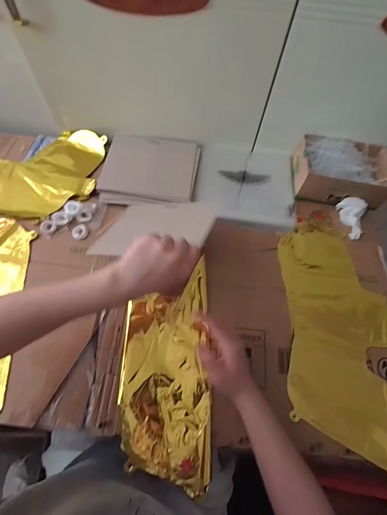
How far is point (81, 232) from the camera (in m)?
0.509
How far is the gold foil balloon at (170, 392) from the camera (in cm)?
42.8
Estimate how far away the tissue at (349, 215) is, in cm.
54.4
